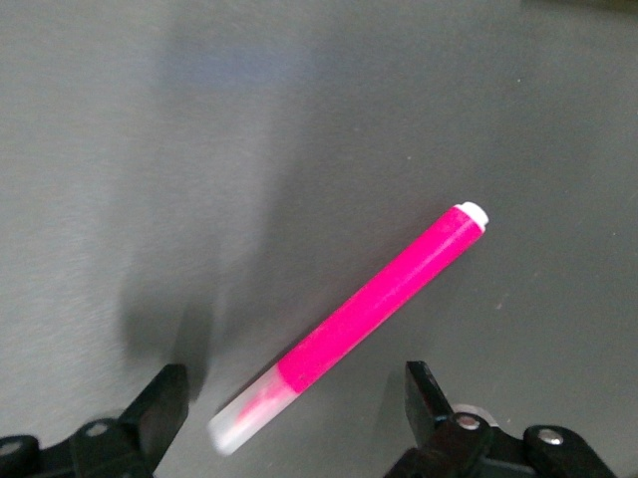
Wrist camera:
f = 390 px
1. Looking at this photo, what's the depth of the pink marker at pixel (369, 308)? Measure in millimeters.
144 mm
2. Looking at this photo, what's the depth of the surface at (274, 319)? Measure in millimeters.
150 mm
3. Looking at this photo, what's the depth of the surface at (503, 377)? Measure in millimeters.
175 mm
